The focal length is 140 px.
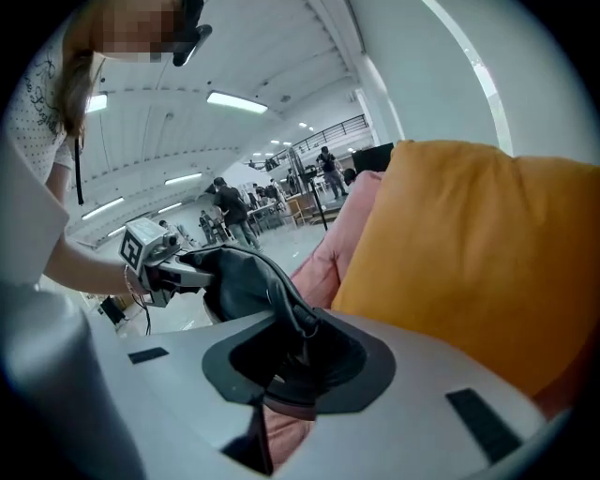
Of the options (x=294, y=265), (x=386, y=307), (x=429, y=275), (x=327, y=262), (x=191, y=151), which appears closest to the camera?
(x=429, y=275)

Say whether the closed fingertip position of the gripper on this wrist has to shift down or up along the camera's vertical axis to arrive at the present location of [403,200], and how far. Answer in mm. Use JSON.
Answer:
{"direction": "up", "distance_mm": 112}

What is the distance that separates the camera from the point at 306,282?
0.458 meters

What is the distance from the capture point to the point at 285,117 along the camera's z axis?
2.833m

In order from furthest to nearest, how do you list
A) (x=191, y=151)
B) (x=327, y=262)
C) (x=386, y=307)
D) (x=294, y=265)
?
(x=191, y=151) > (x=294, y=265) > (x=327, y=262) > (x=386, y=307)

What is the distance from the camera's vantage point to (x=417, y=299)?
131 millimetres

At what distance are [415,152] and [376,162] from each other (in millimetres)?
1229

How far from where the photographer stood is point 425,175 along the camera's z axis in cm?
14.8

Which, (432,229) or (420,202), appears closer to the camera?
(432,229)

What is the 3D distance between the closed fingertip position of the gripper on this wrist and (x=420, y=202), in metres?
0.197

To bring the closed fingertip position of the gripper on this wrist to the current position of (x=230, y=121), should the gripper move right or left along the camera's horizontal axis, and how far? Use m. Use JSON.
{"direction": "left", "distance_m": 1.546}

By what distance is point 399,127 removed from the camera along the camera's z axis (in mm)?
1343

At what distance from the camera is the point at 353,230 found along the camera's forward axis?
41.8 cm

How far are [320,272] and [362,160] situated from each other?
1.241 m

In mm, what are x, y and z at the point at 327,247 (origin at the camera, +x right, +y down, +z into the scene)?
(87, 27, 469)

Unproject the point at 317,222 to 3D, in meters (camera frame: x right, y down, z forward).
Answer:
(0.365, -0.378, 3.246)

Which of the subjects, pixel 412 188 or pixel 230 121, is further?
pixel 230 121

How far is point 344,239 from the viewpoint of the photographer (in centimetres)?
43.4

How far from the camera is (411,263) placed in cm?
15.0

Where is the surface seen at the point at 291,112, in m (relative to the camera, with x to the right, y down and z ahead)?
(-0.250, -3.008, 2.712)

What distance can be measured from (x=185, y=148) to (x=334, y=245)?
4078 mm

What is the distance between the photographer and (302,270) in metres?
0.489

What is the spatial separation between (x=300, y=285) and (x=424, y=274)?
37.8 centimetres

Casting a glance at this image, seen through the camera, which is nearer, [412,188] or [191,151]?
[412,188]

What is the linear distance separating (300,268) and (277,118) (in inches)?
147.46

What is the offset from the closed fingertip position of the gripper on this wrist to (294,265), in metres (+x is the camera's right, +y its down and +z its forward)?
(-0.086, 0.317, 1.814)

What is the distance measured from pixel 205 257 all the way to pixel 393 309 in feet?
1.000
